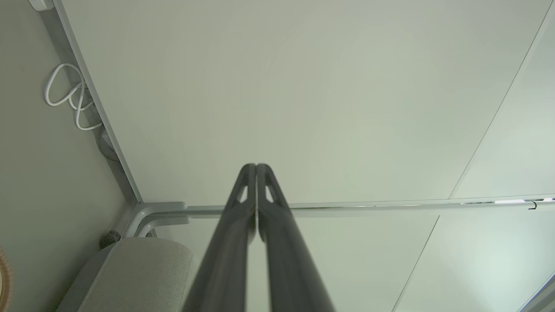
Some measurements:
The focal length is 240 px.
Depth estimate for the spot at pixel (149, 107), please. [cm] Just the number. 68.7
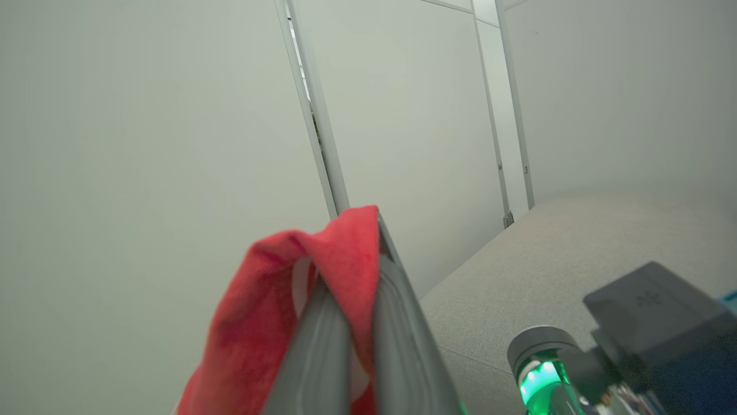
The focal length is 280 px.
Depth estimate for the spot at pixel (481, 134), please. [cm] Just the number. 135.3
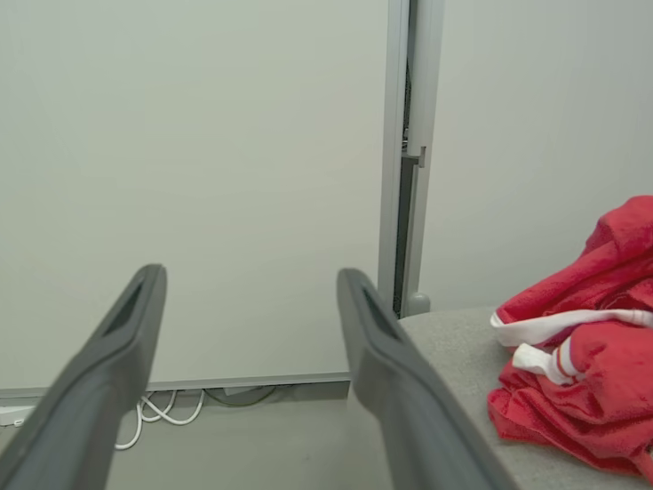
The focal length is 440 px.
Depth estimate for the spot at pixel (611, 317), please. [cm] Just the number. 34.6
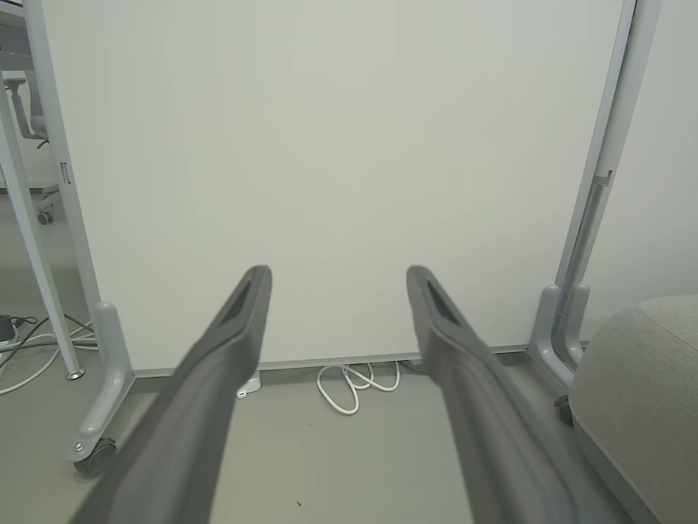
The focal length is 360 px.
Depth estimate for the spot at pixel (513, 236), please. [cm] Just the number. 76.3
